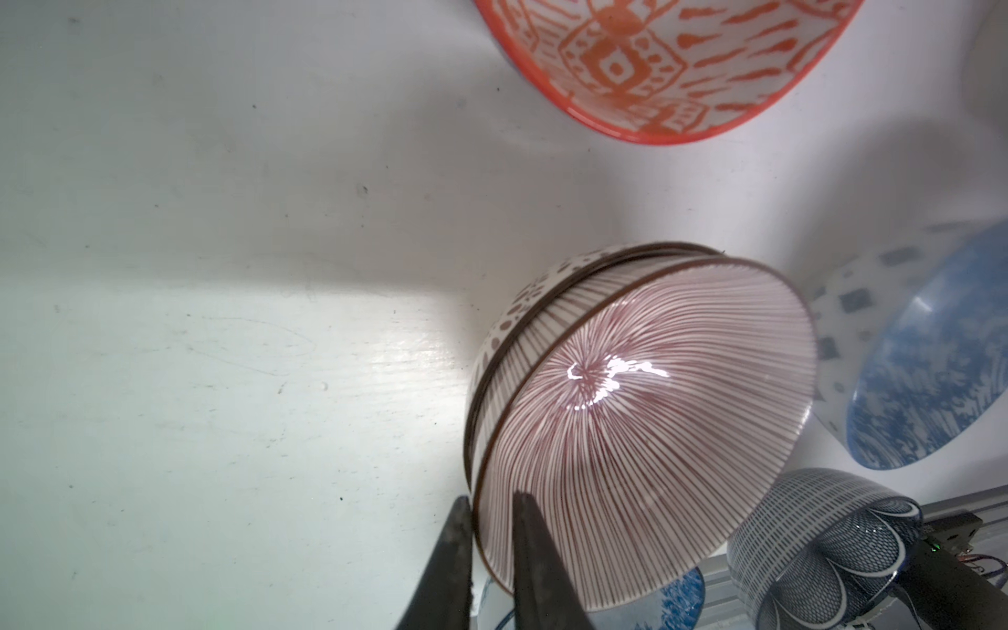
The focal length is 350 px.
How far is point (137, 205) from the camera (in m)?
0.11
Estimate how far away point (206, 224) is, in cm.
11.7
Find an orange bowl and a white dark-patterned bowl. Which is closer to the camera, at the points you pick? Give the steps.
Orange bowl: at (663, 71), depth ≈ 11.3 cm
White dark-patterned bowl: at (642, 405), depth ≈ 14.8 cm
Compare the depths: 11.3 < 14.8
Closer: orange bowl
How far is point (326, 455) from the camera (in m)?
0.16
